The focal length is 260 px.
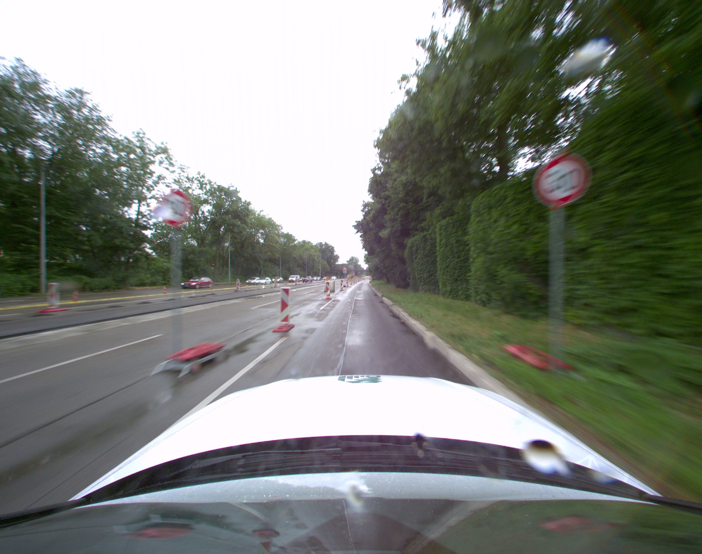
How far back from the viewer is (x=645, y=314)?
4.50 metres

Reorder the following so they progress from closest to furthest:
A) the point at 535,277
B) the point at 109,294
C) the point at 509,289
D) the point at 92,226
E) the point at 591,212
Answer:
the point at 591,212 < the point at 509,289 < the point at 535,277 < the point at 109,294 < the point at 92,226

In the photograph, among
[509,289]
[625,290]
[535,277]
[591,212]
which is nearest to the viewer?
[625,290]

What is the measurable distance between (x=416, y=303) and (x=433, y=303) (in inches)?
70.6

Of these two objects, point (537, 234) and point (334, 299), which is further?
point (334, 299)

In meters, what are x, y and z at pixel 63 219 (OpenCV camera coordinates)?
(-23.78, -4.48, 21.36)

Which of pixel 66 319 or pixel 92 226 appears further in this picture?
pixel 92 226

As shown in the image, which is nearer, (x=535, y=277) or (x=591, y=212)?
(x=591, y=212)

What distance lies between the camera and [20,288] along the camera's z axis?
18.5 metres

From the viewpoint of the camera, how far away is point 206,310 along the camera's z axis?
39.6 feet

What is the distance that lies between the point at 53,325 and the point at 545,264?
1523 cm

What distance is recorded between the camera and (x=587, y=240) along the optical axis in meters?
5.21

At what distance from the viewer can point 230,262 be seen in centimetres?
5897

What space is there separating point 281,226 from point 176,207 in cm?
6744

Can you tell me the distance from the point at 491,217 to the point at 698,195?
219 inches

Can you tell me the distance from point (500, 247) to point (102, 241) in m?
32.5

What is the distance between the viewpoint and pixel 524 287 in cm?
749

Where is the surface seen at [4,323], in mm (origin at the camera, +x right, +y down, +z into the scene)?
(-11440, 1529, 8544)

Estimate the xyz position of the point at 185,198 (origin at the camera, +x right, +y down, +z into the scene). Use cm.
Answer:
(-276, -122, 426)

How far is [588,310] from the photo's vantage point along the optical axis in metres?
5.50

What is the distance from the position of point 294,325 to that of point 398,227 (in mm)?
15870

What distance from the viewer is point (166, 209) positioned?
4.29 m

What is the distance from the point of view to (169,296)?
19.9m
